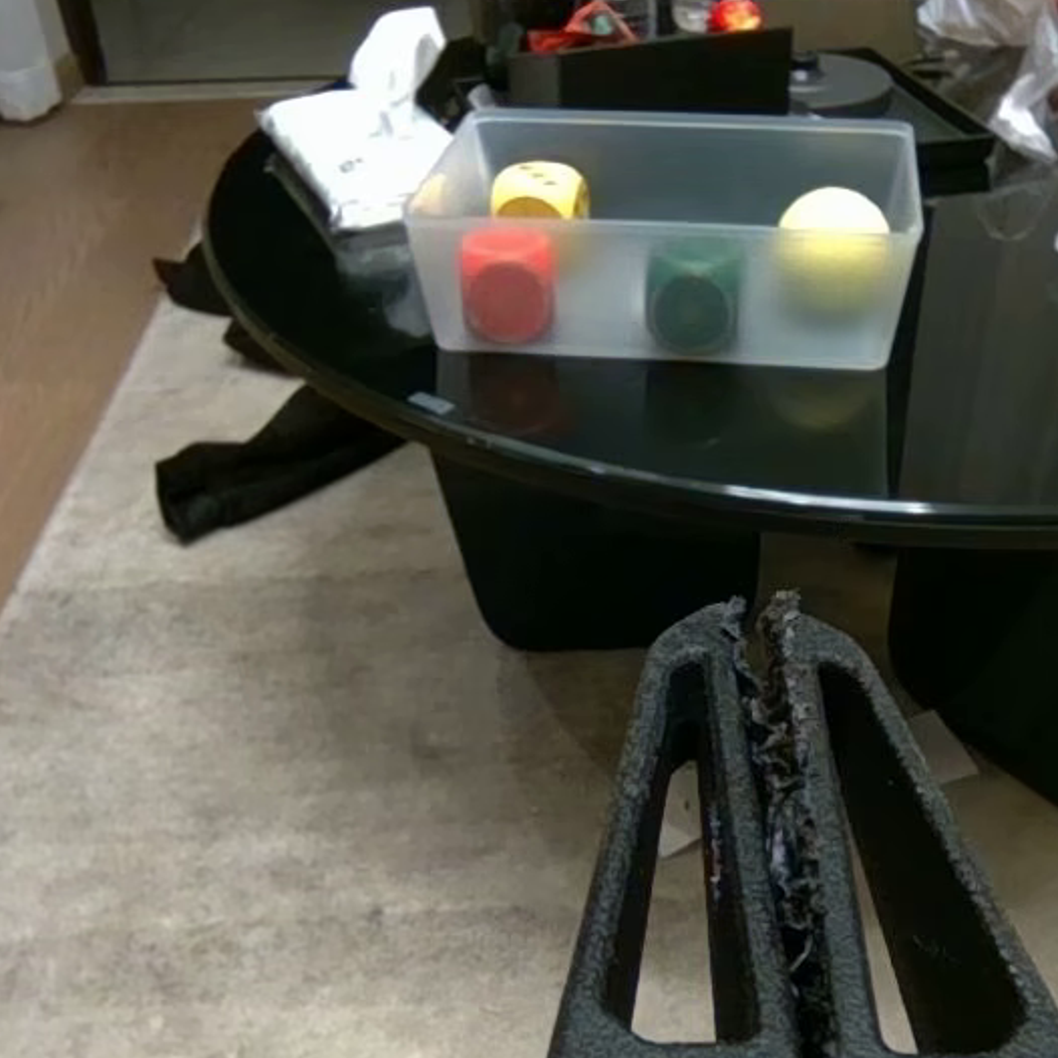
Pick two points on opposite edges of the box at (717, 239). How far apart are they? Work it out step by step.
Real size ~ 24.8 cm
Edge pixels: (409, 228), (917, 247)
Size in the image = sqrt((917 - 409)**2 + (247 - 228)**2) = 508 px
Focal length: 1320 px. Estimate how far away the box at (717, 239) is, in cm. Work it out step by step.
Depth = focal length * real size / size in the image = 1320 * 24.8 / 508 = 64.4 cm
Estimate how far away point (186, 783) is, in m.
1.04
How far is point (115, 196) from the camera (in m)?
2.04
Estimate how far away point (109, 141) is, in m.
2.23
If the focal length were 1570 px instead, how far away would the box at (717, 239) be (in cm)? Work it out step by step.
Depth = focal length * real size / size in the image = 1570 * 24.8 / 508 = 76.6 cm
